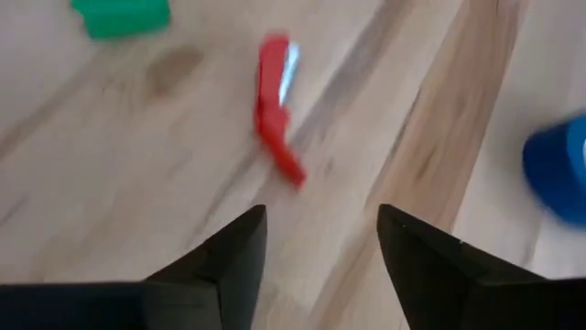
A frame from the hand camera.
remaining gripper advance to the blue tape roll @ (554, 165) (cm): 4
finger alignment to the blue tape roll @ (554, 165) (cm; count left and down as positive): -12, 0
